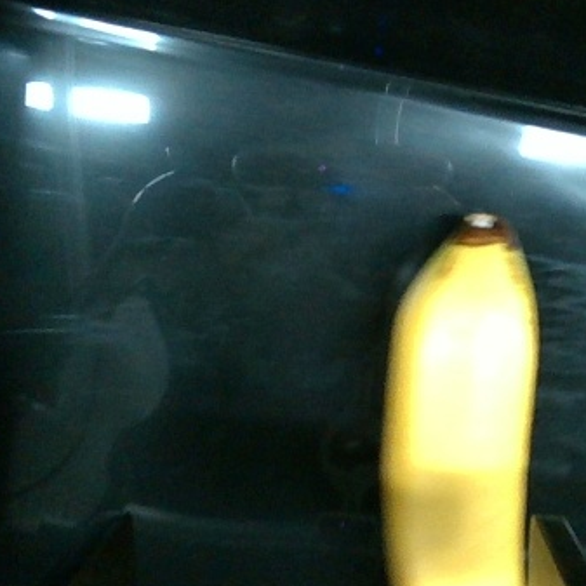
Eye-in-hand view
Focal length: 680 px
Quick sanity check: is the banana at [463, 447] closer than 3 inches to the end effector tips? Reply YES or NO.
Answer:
YES.
